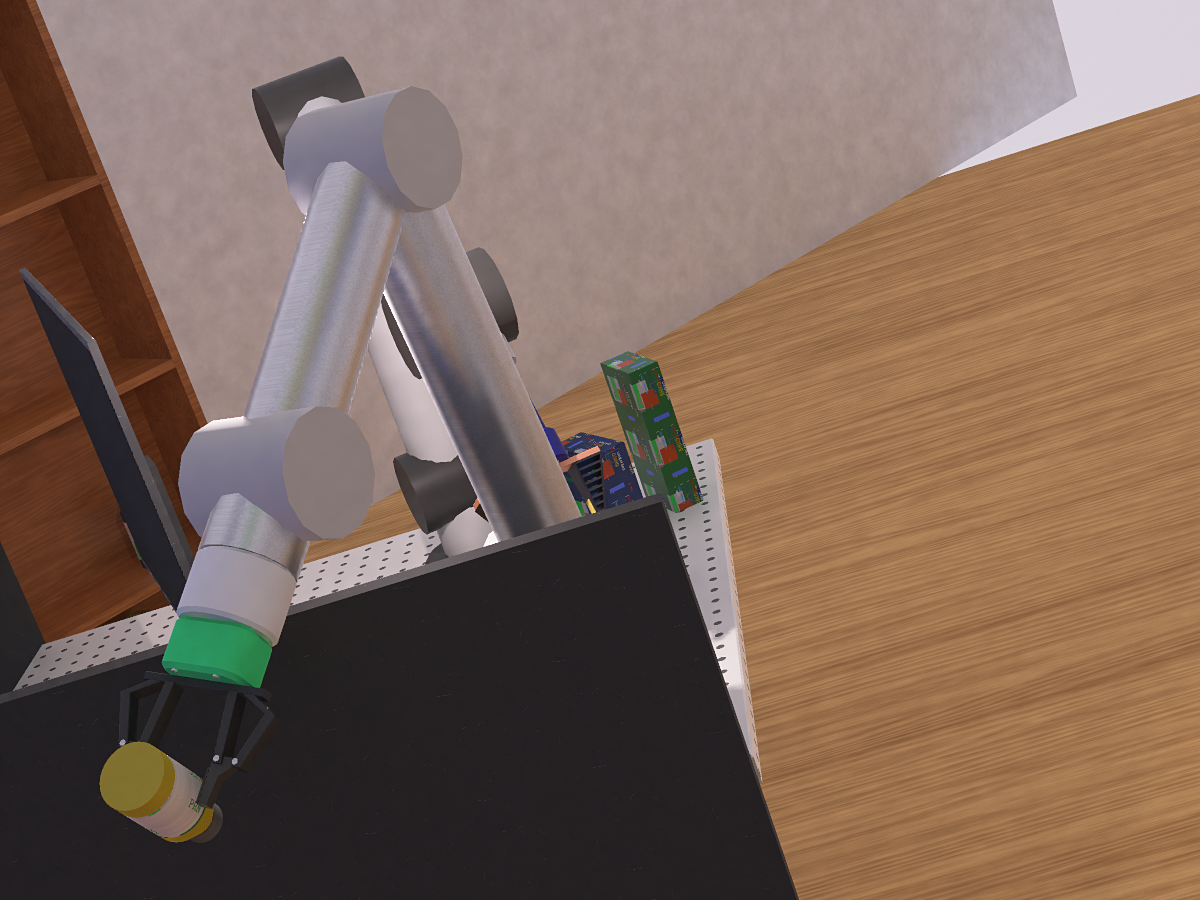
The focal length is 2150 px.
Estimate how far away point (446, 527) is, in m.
2.402
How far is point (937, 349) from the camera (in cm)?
502.4
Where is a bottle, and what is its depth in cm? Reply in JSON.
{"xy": [158, 794], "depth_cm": 142.7}
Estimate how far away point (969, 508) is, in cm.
407.1
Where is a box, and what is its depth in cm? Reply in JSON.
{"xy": [652, 430], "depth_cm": 239.4}
